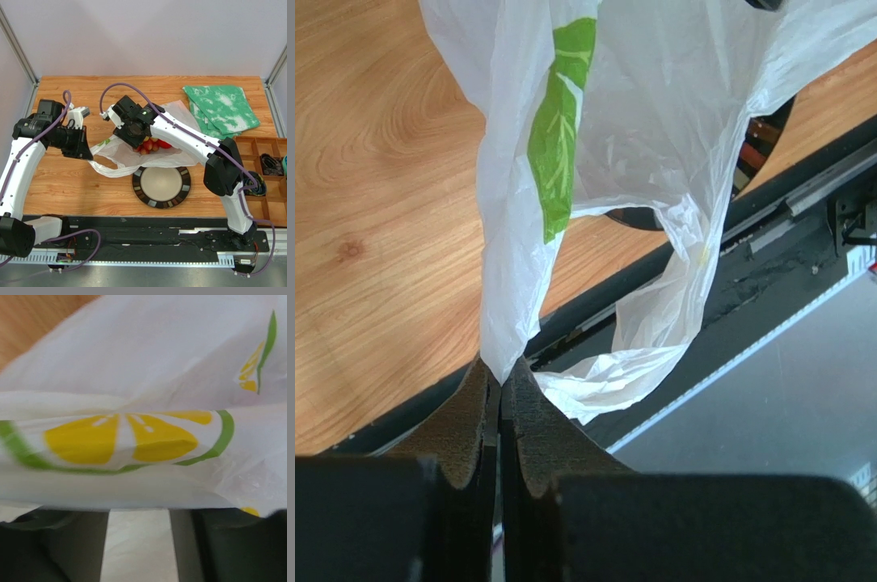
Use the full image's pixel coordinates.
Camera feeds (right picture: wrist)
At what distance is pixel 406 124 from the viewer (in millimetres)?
294

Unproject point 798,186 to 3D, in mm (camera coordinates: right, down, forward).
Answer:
(192, -97, 520)

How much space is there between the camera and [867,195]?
564 mm

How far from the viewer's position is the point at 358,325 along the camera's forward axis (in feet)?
1.038

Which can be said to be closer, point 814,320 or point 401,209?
point 401,209

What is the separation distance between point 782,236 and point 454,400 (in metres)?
0.475

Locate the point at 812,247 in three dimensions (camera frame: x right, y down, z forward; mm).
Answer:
(218, -42, 552)

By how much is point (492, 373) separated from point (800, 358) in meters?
0.552

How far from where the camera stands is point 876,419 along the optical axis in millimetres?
767

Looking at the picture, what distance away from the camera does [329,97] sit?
0.872ft

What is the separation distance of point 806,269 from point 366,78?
0.449m

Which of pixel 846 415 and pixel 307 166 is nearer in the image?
pixel 307 166

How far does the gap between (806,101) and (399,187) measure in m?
0.360

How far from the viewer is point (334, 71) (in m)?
0.263

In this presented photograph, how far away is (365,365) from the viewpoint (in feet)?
1.077

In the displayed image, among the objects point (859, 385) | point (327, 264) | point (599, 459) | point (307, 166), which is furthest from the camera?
point (859, 385)

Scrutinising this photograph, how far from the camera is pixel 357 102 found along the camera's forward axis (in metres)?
0.275
